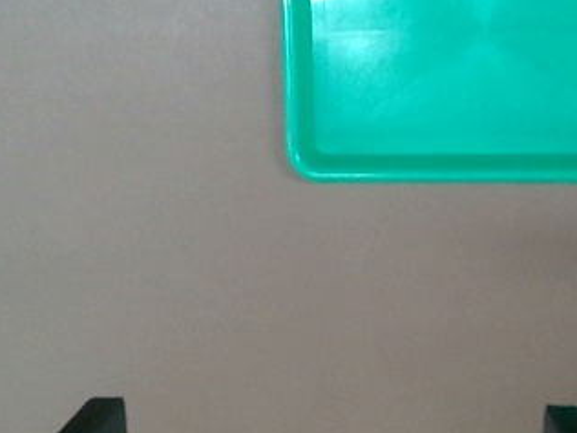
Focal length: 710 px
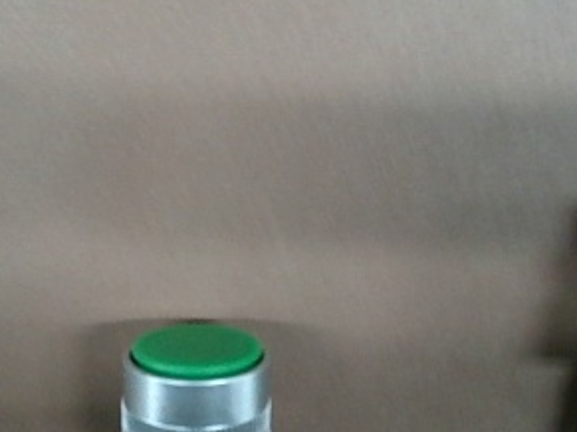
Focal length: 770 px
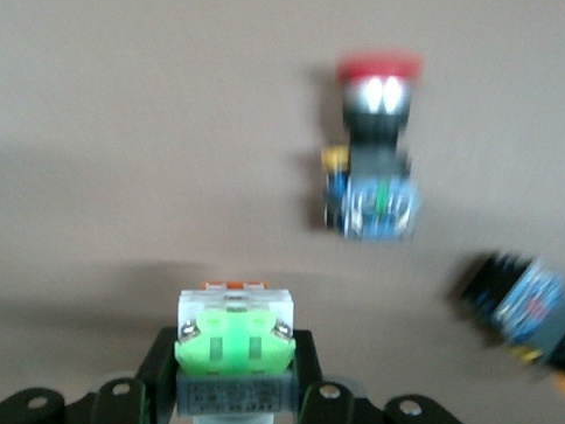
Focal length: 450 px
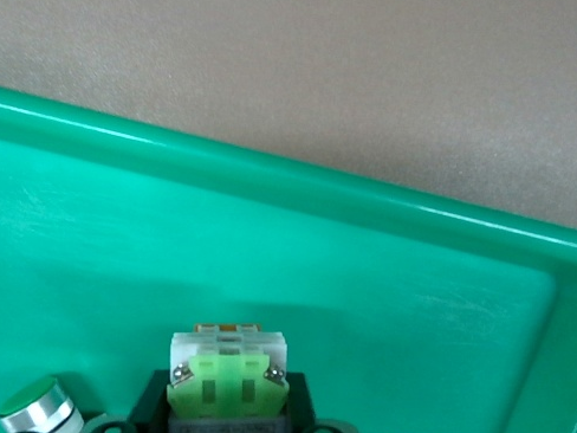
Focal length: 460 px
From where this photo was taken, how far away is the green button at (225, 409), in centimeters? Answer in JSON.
{"result_cm": 13.9}
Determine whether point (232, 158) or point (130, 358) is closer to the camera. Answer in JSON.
{"result": "point (232, 158)"}
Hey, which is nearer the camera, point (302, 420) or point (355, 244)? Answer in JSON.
{"result": "point (302, 420)"}
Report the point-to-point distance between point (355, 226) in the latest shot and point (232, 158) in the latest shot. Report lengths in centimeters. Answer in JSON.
{"result_cm": 6.4}
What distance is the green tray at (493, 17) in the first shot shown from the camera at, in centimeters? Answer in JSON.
{"result_cm": 56.5}
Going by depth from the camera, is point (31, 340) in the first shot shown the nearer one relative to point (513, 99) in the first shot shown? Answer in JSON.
{"result": false}
